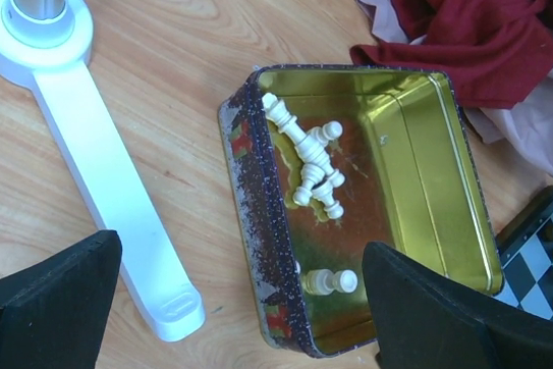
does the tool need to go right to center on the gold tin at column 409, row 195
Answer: yes
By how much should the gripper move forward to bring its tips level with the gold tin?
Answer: 14.6 centimeters
